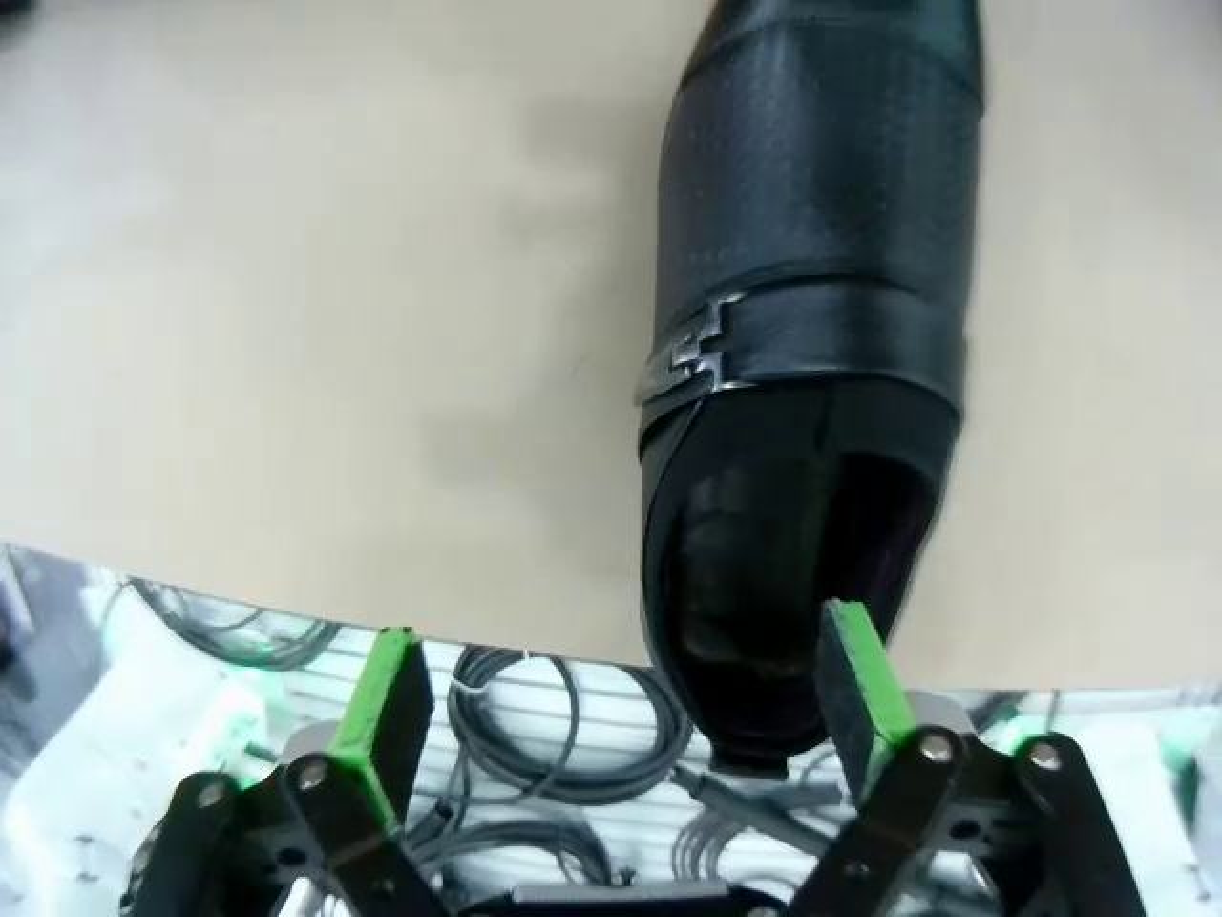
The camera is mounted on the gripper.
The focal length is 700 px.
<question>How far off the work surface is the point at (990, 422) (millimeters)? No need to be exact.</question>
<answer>0mm</answer>
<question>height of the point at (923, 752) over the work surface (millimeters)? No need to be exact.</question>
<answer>163mm</answer>
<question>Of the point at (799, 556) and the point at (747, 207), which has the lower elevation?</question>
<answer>the point at (747, 207)</answer>
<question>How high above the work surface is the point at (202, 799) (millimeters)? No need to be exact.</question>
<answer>185mm</answer>
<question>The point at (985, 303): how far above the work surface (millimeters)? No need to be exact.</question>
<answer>0mm</answer>
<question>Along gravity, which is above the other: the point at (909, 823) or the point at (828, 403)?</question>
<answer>the point at (909, 823)</answer>
